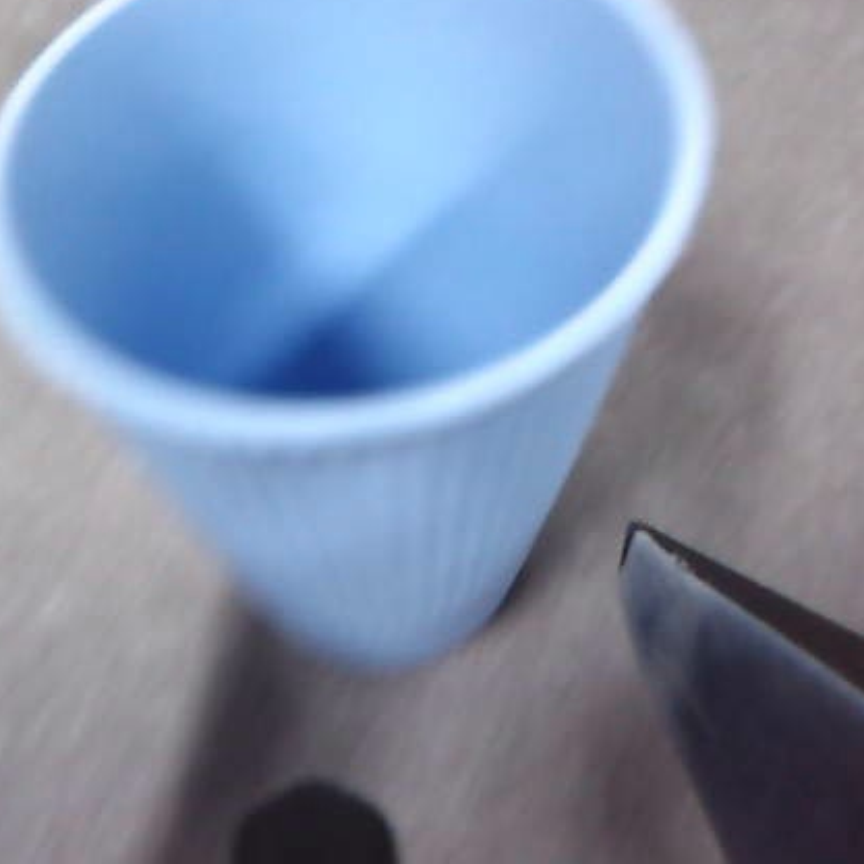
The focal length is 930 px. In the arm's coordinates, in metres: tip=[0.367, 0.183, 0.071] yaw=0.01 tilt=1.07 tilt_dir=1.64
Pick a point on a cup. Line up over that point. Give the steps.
Cup: pixel (347, 282)
Where the gripper would land: (316, 631)
Error right in the picture ≈ 0.008 m
Error up in the picture ≈ 0.050 m
Picture right, in the arm's axes = (cos(yaw), sin(yaw)) = (cos(0.01), sin(0.01)) = (1.000, 0.010)
Picture up, in the arm's axes = (-sin(yaw), cos(yaw)) = (-0.010, 1.000)
Move = error right × picture right + error up × picture up = 0.008 × (1.000, 0.010) + 0.050 × (-0.010, 1.000) = (0.007, 0.050) m
Target = tip + move = (0.367, 0.183) + (0.007, 0.050) = (0.374, 0.233) m
Distance to move = √(0.007² + 0.050²) = 0.050 m
Already lined up (within 0.02 m)? 0.050 ≥ 0.02, so no
